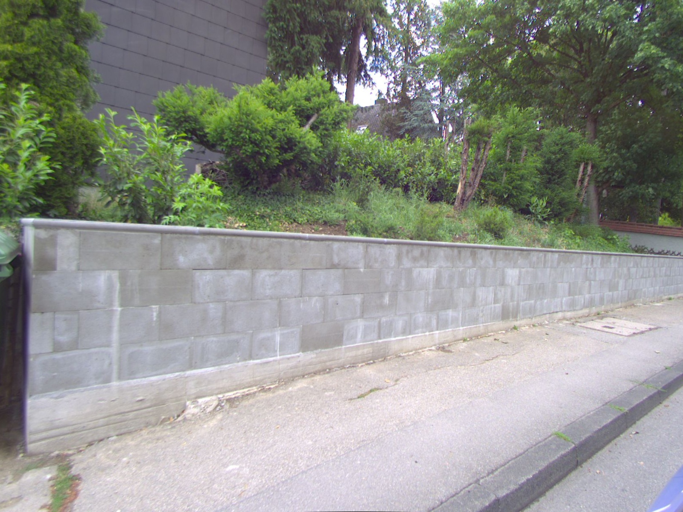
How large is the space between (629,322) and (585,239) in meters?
4.87

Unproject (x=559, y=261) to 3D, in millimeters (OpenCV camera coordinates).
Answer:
(3725, 86, 7087)

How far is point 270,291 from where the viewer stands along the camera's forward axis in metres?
3.71

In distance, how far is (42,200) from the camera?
14.1 feet

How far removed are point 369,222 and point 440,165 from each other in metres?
5.65

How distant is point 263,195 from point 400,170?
13.6 feet

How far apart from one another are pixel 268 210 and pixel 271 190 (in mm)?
971

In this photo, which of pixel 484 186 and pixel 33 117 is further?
pixel 484 186

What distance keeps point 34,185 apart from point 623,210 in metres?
28.0

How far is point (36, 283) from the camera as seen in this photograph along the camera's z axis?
2.70m

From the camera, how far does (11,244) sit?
2.81m

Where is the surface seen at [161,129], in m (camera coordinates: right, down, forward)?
(-1.81, -1.23, 4.33)

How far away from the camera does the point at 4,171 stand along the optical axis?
364 centimetres

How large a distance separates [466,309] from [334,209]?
2487mm

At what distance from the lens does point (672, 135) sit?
1542 centimetres

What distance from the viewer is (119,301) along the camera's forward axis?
2.98m

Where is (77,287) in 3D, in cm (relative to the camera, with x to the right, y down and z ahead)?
(-171, 20, 284)

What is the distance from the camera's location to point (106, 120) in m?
4.38

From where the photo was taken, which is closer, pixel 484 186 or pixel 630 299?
pixel 630 299

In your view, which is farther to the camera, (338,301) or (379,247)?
(379,247)

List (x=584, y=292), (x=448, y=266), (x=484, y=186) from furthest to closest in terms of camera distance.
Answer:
(x=484, y=186) → (x=584, y=292) → (x=448, y=266)

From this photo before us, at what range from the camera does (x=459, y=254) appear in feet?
17.6

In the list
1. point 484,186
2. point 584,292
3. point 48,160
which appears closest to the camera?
point 48,160
